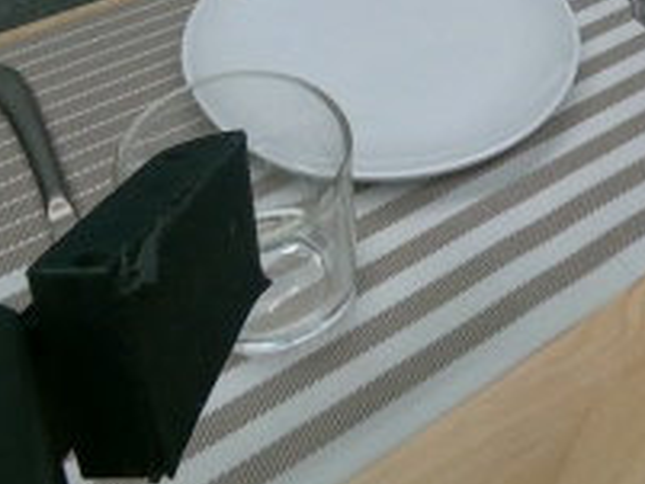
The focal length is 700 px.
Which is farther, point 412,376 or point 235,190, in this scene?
point 412,376

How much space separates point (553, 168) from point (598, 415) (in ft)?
0.391

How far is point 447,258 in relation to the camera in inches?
11.48

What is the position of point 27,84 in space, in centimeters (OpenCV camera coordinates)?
(-14.3, -7.9, 37.9)

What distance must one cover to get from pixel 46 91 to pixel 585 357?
291mm

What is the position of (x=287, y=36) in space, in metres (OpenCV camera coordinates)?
(-0.017, -0.109, 0.374)

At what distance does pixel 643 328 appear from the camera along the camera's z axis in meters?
0.261

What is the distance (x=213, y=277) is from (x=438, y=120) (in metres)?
0.253

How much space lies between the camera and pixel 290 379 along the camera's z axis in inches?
10.68

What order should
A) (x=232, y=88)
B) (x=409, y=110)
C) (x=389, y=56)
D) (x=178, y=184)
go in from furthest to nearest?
(x=389, y=56) → (x=409, y=110) → (x=232, y=88) → (x=178, y=184)

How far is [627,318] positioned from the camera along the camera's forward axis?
26.4cm

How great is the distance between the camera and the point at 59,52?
0.395 meters

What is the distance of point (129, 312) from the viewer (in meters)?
0.076

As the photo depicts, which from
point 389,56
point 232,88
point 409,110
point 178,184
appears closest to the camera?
point 178,184

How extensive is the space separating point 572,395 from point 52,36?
327 mm

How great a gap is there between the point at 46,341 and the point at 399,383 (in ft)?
0.649

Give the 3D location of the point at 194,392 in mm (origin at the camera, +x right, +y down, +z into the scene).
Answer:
(-15, 18, 91)

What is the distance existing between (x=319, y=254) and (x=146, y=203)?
0.501ft

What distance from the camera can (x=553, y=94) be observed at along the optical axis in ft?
1.036

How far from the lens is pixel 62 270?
0.075 meters

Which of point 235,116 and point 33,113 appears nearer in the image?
point 235,116

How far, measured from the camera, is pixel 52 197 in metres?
0.331

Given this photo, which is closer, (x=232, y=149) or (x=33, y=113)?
(x=232, y=149)
